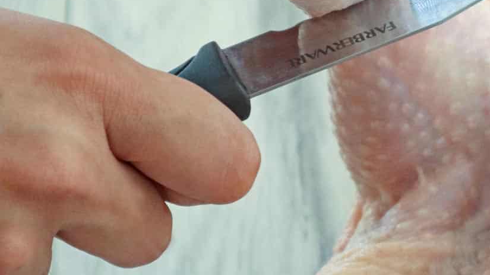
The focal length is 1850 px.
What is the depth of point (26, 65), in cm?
42.7
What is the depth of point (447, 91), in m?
0.527
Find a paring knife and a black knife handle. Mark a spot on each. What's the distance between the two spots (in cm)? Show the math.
Paring knife: pixel (354, 29), depth ≈ 49.6 cm
Black knife handle: pixel (217, 78), depth ≈ 46.2 cm
Difference in the image plane ≈ 3.7 cm
Depth difference = 49.6 − 46.2 = 3.4 cm
Total distance = √(difference in the image plane² + depth difference²) = √(3.7² + 3.4²) = 5.0 cm
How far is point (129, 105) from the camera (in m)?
0.433
